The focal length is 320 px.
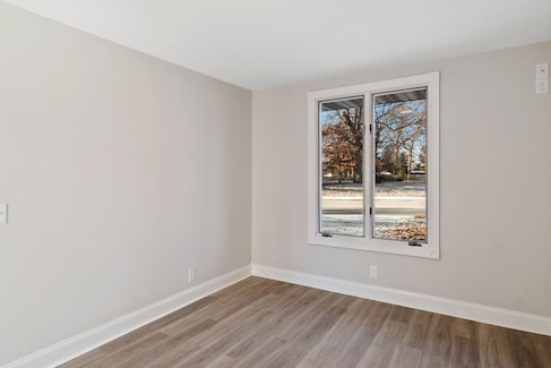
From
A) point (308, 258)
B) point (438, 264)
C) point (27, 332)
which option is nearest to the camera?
point (27, 332)

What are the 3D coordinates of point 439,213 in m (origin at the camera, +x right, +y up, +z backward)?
(1.62, -0.29, -3.21)

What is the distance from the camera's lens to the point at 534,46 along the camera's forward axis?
9.07ft

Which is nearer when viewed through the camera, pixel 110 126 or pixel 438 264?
pixel 110 126

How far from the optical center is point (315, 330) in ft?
9.55

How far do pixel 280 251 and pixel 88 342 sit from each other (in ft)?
7.46

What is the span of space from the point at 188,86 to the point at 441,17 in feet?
7.86

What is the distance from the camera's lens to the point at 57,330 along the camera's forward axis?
2.36 metres

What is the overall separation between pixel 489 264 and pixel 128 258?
3278 millimetres

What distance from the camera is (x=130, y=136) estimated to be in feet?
9.23

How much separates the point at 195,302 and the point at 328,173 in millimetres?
2093

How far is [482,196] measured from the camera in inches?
119

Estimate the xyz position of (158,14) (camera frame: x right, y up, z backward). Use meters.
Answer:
(-0.83, 1.21, -2.23)

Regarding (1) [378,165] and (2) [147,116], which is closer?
(2) [147,116]

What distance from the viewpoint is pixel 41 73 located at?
222cm

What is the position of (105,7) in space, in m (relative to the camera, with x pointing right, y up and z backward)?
(-1.15, 1.20, -2.12)

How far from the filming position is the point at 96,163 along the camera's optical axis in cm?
256

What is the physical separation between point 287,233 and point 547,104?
2.86 m

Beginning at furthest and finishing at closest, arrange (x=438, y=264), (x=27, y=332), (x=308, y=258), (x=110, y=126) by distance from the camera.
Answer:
(x=308, y=258) > (x=438, y=264) > (x=110, y=126) > (x=27, y=332)

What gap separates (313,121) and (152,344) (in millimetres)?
2825

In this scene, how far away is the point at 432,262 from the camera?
3257 mm

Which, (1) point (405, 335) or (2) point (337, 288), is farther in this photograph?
(2) point (337, 288)

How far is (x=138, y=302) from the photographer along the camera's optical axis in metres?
2.93
